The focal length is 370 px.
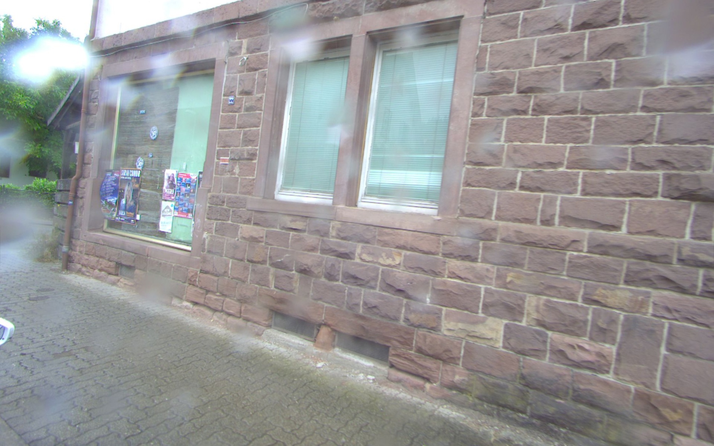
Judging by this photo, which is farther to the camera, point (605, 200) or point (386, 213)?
point (386, 213)

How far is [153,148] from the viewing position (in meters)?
5.58

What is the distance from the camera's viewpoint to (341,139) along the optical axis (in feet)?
12.0

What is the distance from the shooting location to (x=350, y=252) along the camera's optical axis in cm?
344

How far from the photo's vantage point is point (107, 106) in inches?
234

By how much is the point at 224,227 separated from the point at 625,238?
3.83 m

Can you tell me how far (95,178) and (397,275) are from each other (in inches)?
218

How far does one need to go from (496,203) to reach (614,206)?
0.75 meters

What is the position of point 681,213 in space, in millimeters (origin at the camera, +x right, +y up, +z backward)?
(2024, 116, -2302)

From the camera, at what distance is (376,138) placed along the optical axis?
3685 millimetres

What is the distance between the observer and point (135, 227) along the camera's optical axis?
5776mm

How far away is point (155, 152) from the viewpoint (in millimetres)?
5493

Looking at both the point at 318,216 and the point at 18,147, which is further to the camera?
the point at 18,147

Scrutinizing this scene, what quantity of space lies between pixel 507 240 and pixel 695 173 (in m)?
1.16

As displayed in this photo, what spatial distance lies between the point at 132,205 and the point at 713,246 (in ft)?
22.0

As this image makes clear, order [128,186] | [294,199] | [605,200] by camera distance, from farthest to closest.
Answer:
[128,186], [294,199], [605,200]

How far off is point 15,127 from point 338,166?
28043mm

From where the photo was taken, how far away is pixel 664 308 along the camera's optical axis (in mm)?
2296

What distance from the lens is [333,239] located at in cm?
356

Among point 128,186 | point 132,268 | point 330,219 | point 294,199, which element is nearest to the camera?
point 330,219

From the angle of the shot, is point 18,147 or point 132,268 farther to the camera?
point 18,147

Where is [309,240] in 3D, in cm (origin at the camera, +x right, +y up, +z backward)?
(-50, -8, -369)

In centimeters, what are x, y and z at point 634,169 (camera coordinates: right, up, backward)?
(183, 40, -243)
